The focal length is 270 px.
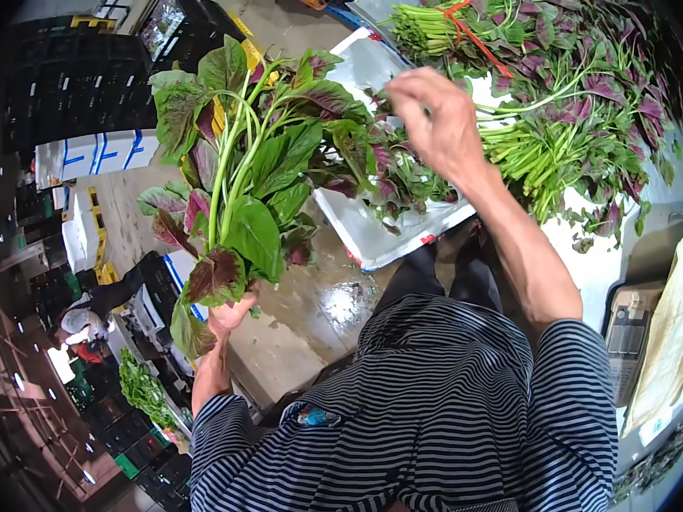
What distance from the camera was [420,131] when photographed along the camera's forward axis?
0.686 ft

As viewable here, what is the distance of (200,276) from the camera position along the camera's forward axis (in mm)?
215

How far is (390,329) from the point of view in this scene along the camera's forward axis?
419 mm

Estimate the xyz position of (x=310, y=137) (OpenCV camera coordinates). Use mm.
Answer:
(-33, -125, 259)

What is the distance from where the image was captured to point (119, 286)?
2.094 m

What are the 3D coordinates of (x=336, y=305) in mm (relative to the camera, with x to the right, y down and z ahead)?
(-28, 293, 1555)

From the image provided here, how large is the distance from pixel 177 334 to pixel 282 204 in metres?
0.201

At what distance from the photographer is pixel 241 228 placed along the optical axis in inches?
8.70

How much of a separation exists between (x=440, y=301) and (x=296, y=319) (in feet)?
4.658

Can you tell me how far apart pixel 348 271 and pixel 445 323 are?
3.589 feet

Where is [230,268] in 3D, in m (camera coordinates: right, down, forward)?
(-0.109, 0.013, 0.246)

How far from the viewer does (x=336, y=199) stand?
0.797 m

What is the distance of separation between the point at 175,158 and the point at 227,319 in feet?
0.757

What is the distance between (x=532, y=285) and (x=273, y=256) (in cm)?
26.7

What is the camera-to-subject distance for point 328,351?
5.674ft

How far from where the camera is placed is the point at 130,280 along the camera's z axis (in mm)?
1748

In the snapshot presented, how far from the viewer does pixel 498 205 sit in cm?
21.5
